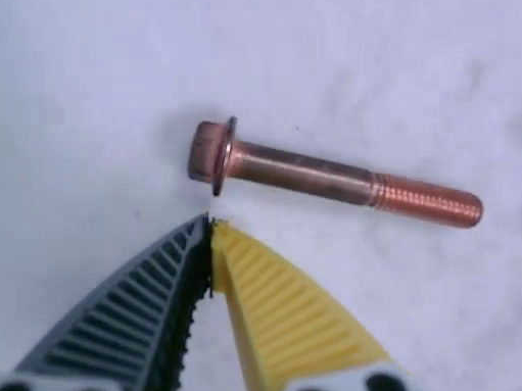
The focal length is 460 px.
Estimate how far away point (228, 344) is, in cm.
13.7
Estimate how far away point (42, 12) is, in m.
0.123
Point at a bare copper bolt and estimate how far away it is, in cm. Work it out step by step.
Location: (325, 173)
Opposite edges: (190, 151), (445, 185)
Size in pixels = √((445 − 190)² + (185 − 151)²) = 257 px
Real size ≈ 6.9 cm
Distance = focal length × real size ÷ size in pixels = 460 × 6.9 ÷ 257 = 12.4 cm
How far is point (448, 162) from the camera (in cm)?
12.2
